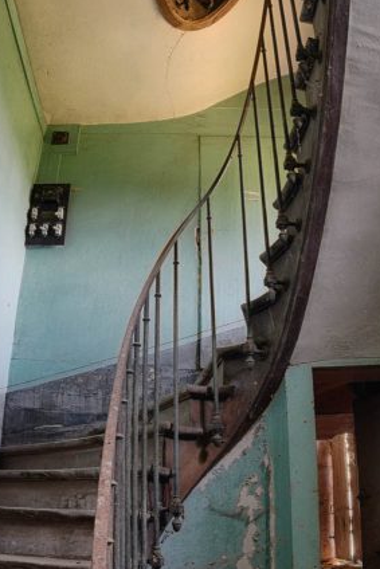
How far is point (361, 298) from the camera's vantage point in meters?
3.42

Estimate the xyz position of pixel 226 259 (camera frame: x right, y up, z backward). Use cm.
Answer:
(25, 18, -522)

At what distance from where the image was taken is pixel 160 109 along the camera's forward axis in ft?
18.2

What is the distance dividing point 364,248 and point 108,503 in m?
1.82

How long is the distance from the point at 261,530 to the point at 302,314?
102 cm

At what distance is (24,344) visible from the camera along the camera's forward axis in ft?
16.0

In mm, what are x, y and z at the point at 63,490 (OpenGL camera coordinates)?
(-543, -883, -3339)

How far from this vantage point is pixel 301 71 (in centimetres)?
342

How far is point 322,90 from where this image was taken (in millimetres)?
3178

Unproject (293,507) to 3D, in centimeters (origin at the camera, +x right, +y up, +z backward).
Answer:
(46, -98, -341)

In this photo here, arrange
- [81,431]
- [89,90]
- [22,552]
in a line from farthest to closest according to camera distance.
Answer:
[89,90] > [81,431] > [22,552]

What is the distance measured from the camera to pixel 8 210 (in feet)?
15.5

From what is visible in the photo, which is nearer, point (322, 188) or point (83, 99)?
point (322, 188)

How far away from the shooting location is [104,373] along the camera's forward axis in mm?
4891

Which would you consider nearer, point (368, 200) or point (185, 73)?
point (368, 200)

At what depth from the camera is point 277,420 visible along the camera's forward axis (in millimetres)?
3553

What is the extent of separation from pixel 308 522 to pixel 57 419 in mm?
1904

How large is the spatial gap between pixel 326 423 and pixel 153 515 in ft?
12.5

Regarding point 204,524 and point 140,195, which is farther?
point 140,195

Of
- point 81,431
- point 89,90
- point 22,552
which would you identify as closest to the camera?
point 22,552

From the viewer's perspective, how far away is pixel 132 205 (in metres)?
5.33

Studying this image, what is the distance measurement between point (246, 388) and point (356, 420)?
1176mm

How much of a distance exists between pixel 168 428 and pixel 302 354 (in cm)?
70
